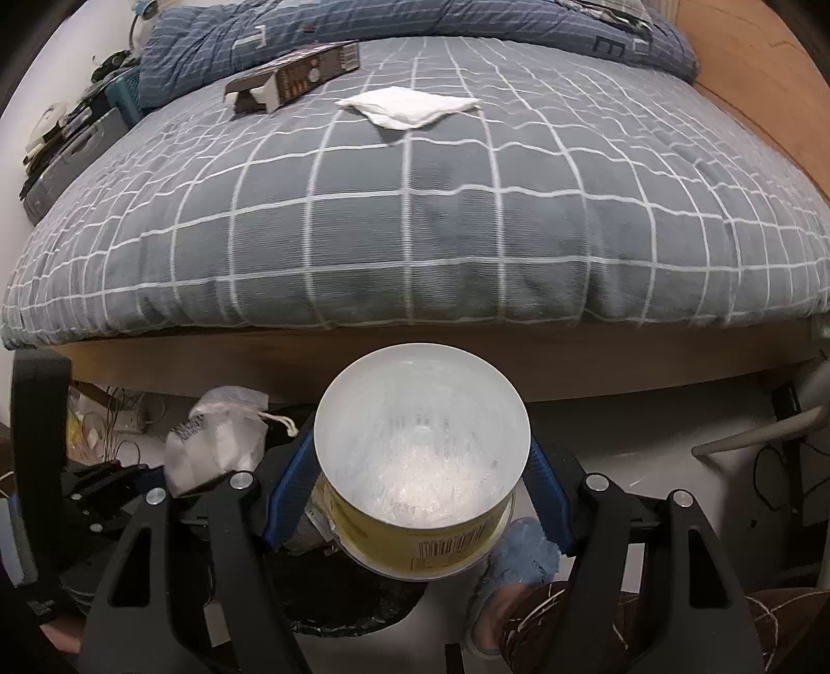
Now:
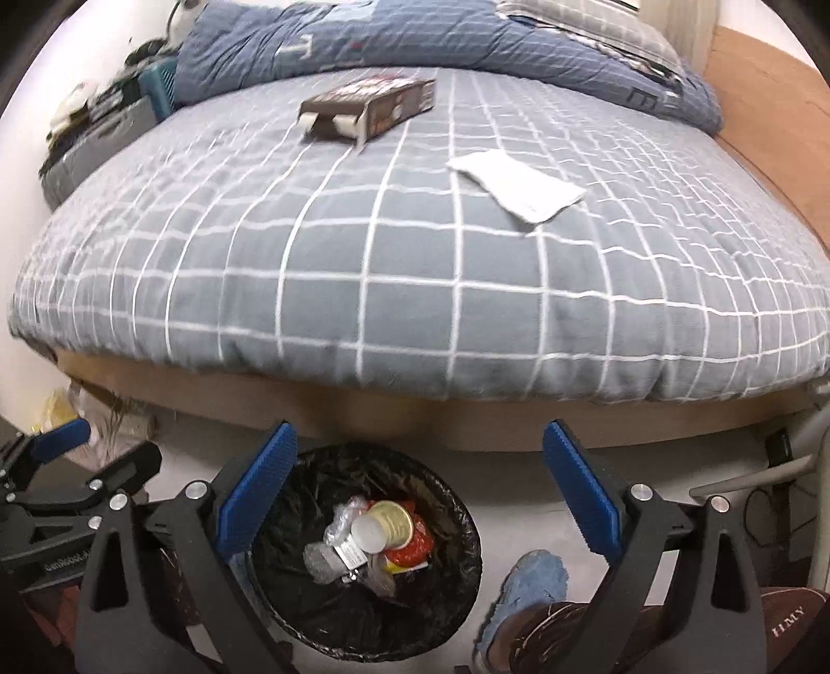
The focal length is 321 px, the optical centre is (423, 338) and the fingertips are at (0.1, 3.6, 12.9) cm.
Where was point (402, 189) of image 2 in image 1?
[286, 133]
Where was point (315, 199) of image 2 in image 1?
[215, 159]
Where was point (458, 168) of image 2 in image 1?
[345, 104]
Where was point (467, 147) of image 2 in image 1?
[372, 89]
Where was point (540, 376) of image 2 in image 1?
[416, 288]
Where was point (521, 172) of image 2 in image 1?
[404, 93]
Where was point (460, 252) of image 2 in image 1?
[316, 170]
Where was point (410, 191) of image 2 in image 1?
[292, 132]
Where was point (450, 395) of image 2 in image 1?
[326, 320]
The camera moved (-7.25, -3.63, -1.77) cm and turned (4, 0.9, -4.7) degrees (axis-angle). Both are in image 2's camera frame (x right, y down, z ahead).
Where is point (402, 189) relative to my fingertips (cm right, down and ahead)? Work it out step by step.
Match in image 1: (286, 133)
Lens distortion: too large to triangulate
Estimated depth ≈ 19.8 cm
Right of the camera ≈ -1.4 cm
Down from the camera ≈ -10.0 cm
From the fingertips = (right, down, depth) - fingertips = (-1.4, -10.0, 19.8) - (0.1, 3.6, 12.9) = (-1.5, -13.6, 6.9) cm
Is that point where the fingertips would close? no
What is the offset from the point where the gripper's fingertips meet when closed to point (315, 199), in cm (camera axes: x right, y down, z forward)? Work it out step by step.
Match in image 1: (215, 159)
Lens distortion: too large to triangulate
Estimated depth ≈ 19.9 cm
Right of the camera ≈ -7.5 cm
Down from the camera ≈ -9.7 cm
From the fingertips = (right, down, depth) - fingertips = (-7.5, -9.7, 19.9) - (0.1, 3.6, 12.9) = (-7.6, -13.3, 7.0) cm
Is that point where the fingertips would close? no
